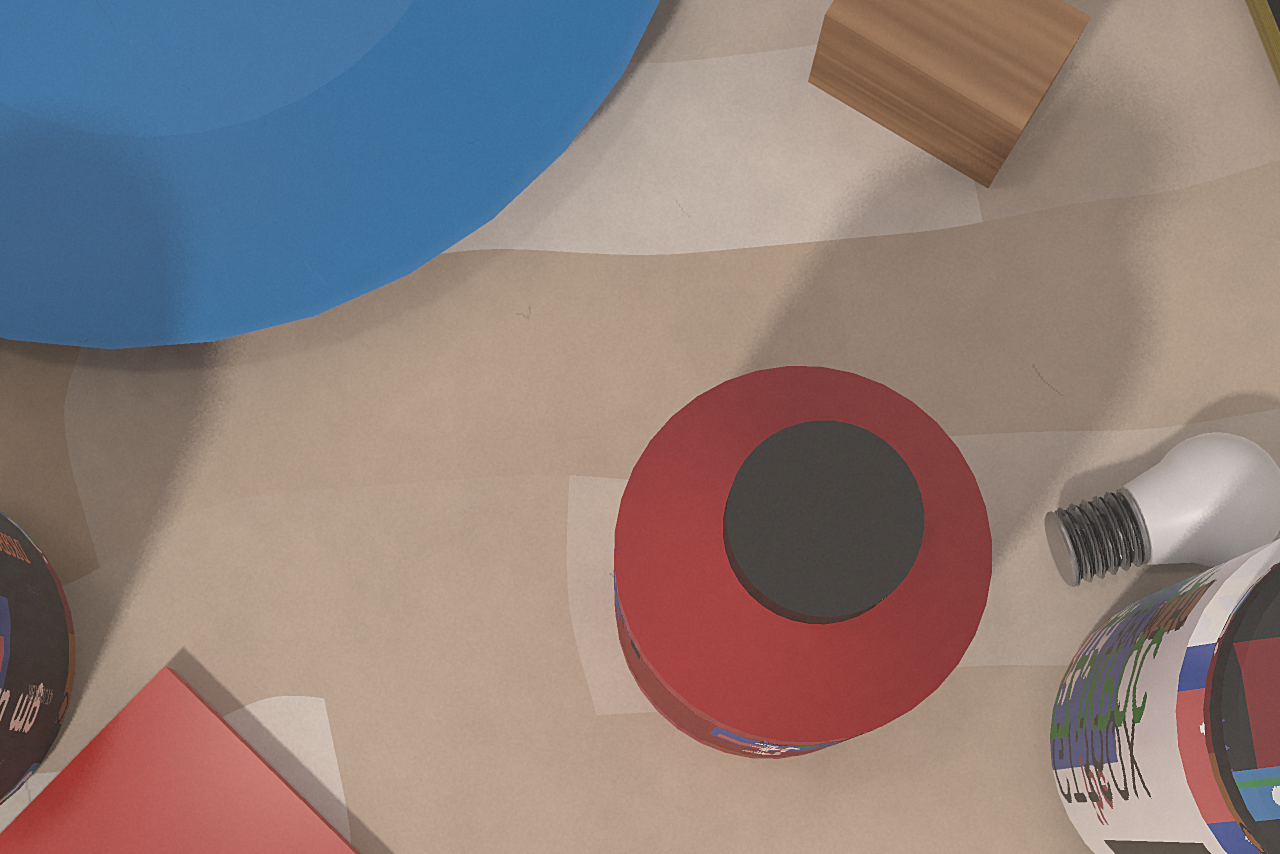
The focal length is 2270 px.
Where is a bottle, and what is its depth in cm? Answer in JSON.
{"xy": [797, 561], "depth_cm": 34.2}
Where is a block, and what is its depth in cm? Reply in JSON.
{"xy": [947, 70], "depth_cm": 45.8}
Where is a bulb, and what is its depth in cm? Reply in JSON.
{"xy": [1173, 512], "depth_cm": 46.2}
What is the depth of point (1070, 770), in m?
0.452
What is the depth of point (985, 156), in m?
0.481
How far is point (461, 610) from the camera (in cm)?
48.1
